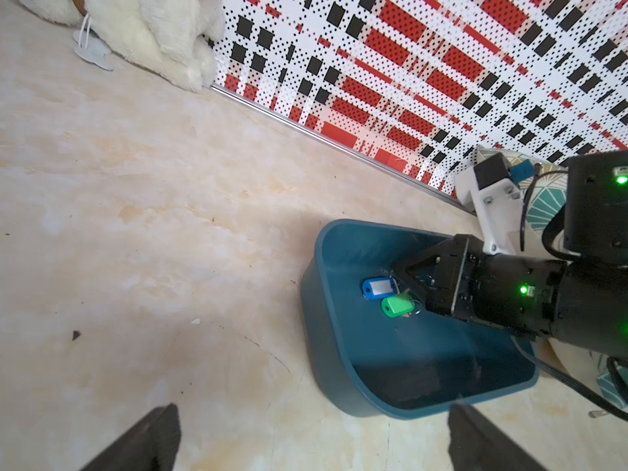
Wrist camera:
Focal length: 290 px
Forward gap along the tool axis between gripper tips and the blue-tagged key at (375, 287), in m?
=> 0.214 meters ahead.
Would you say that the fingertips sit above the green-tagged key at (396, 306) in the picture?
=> No.
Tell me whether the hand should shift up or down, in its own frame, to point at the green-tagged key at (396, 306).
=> For pointing at the green-tagged key at (396, 306), the required vertical shift in the end effector's frame is down.
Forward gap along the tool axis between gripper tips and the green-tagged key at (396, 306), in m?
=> 0.208 meters ahead.
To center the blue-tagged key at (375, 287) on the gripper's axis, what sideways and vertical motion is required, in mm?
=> In the gripper's frame, pointing the fingers straight at the blue-tagged key at (375, 287) calls for a shift of 73 millimeters right and 89 millimeters down.
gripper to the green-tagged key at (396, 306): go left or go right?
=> Right!
